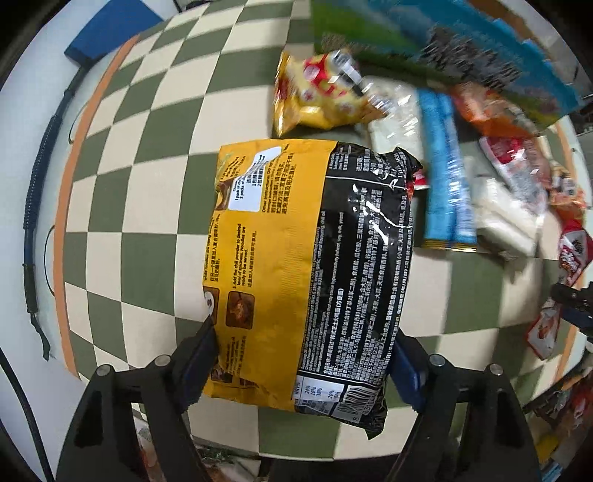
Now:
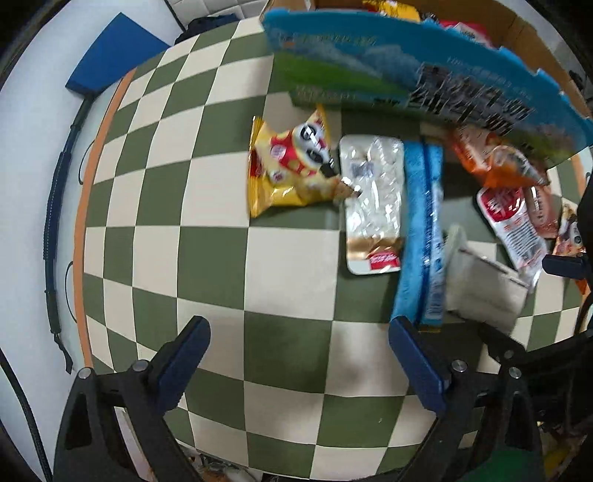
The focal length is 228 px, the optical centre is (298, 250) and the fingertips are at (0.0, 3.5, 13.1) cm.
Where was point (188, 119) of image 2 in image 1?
[201, 65]
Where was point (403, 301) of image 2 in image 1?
[435, 216]
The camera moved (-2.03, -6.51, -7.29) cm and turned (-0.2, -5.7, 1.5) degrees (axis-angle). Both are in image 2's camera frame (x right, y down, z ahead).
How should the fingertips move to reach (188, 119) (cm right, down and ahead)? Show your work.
Same point in image 1: (201, 65)
Lens distortion: too large to triangulate
Depth ≈ 21.8 cm
Right of the camera ≈ -13.2 cm
Down from the camera ≈ -15.8 cm
Offset = (right, down, depth) - fingertips = (-13.2, -15.8, 21.8) - (0.0, 3.5, 13.1) = (-13.2, -19.3, 8.7) cm
If I closed now, would that point be between the fingertips? no
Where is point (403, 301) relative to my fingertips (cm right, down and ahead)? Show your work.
Same point in image 1: (435, 216)
Lens distortion: too large to triangulate
Depth ≈ 16.2 cm
Right of the camera ≈ 8.3 cm
Down from the camera ≈ 4.0 cm
Offset = (right, down, depth) - fingertips = (8.3, 4.0, 16.2) - (0.0, 3.5, 13.1) = (8.3, 0.5, 3.1) cm
If I closed now, would that point be between the fingertips? no
